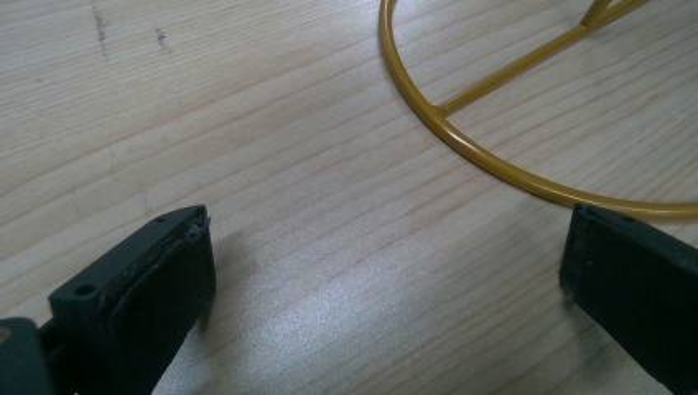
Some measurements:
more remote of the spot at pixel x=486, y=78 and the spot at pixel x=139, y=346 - The spot at pixel x=486, y=78.
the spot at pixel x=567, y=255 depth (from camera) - 89 mm.
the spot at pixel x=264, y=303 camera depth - 108 mm.
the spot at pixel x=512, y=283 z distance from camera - 110 mm.
